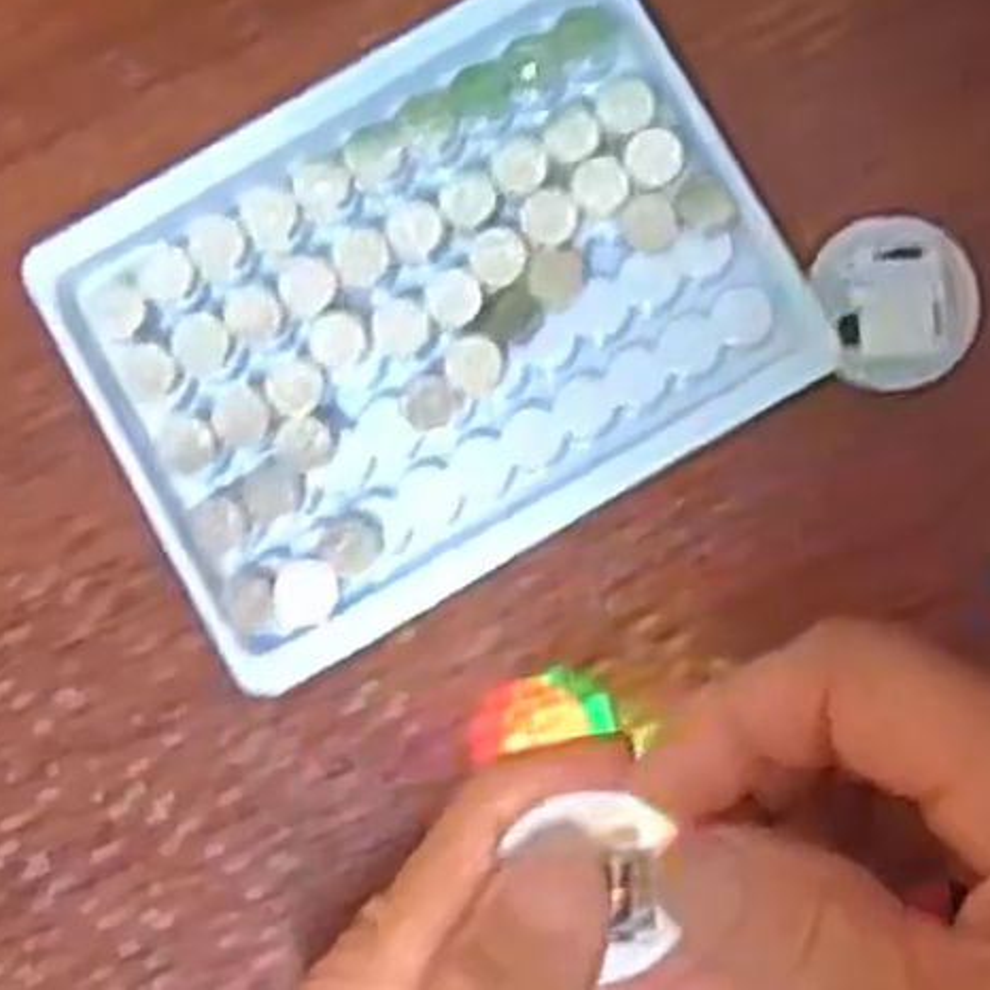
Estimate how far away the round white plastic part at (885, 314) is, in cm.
30.9
